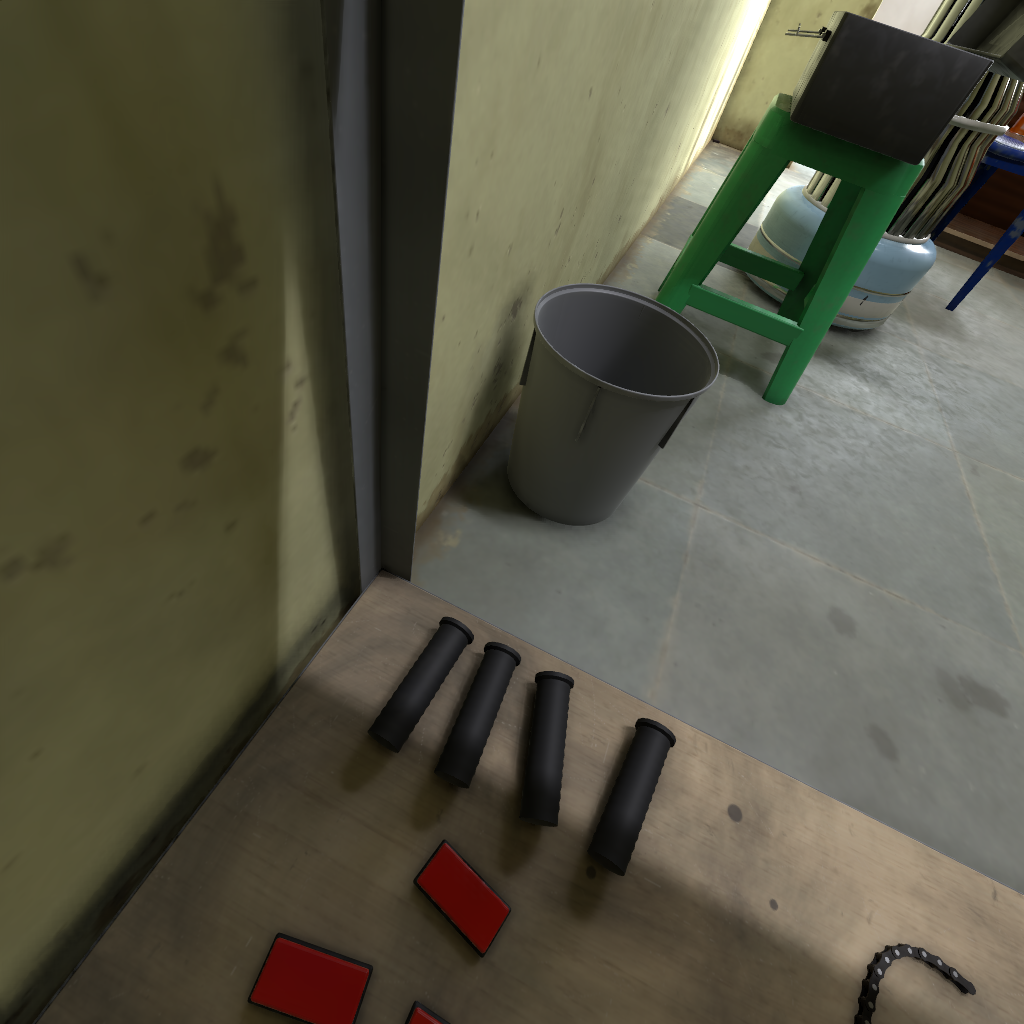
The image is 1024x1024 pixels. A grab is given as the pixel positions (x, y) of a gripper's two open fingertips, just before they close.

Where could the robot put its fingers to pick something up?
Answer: [[514, 742], [569, 753]]

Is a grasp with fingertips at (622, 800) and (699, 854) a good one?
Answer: No

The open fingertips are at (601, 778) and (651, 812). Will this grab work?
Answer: Yes

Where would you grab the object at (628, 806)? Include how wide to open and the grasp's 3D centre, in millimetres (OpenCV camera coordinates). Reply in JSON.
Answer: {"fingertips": [[601, 775], [654, 811]], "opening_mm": 53, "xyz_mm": [101, 247, 422]}

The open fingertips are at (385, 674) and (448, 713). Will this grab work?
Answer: Yes

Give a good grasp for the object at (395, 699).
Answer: [[398, 671], [446, 700]]

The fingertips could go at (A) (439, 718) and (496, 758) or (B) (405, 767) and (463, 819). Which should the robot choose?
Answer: A

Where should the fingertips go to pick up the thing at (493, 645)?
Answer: [[450, 702], [503, 726]]

